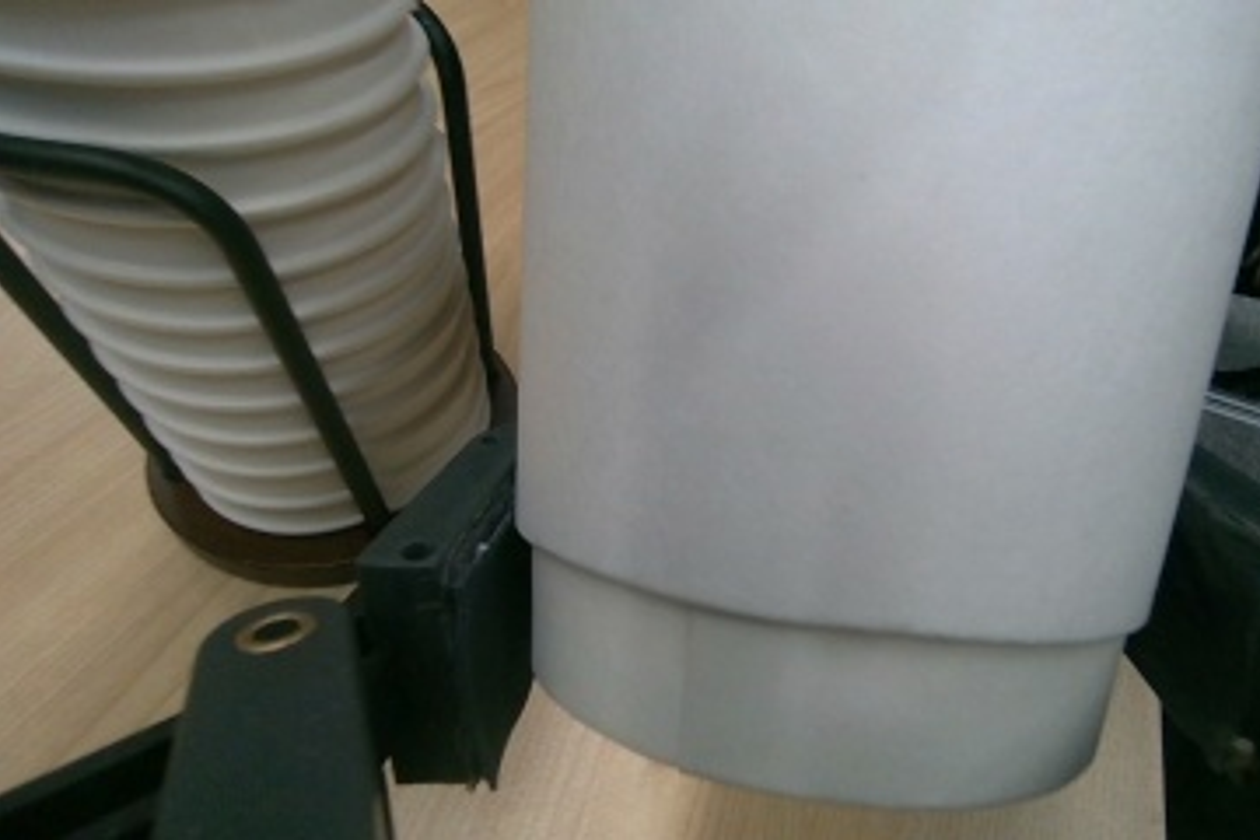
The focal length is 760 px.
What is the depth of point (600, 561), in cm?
6.5
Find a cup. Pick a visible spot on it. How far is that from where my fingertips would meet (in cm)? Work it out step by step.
Where the fingertips would meet: at (804, 470), depth ≈ 11.4 cm
Cup: at (873, 351), depth ≈ 5.5 cm
Forward = object depth - fingertip depth = 5.5 - 11.4 = -5.9 cm
Right of the fingertips ≈ 0.0 cm
Down from the fingertips ≈ -1.2 cm
Straight-line distance = √(forward² + right² + down²) = √((-5.9)² + 0.0² + (-1.2)²) = 6.0 cm
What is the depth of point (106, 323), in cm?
16.1
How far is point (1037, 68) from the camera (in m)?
0.05
